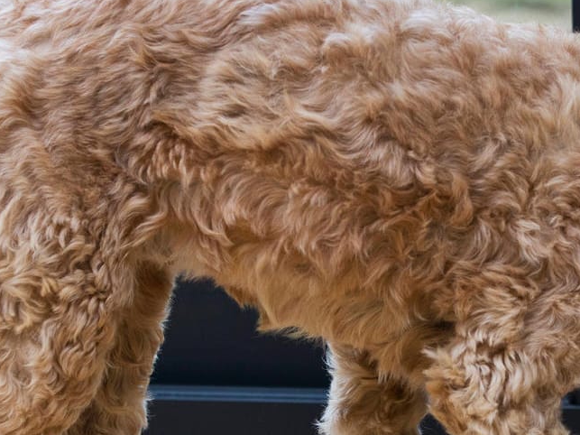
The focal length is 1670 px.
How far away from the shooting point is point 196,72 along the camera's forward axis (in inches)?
115

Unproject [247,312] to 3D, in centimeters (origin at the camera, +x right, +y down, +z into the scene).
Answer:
(-11, 24, 421)

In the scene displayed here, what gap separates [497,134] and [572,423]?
134cm

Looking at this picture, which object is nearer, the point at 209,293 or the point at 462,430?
the point at 462,430

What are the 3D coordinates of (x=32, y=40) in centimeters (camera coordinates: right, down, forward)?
(-45, -31, 299)

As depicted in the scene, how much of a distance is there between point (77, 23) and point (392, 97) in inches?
22.8

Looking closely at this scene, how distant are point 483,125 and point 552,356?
16.3 inches

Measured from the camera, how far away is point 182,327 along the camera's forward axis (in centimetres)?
426

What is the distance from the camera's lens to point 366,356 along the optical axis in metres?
3.20

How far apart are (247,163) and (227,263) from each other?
0.20 m

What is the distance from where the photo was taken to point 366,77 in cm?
286

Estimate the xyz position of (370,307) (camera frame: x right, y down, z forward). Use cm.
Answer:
(14, 16, 296)

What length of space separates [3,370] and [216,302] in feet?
4.19

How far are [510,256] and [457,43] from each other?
1.26 ft

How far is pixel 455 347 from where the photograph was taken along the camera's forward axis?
9.39 feet

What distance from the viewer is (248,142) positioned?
2.86 m

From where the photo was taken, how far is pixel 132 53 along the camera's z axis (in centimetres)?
293

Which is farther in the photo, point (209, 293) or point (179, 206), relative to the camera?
point (209, 293)

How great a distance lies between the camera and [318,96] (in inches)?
112

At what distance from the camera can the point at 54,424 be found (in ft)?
9.92
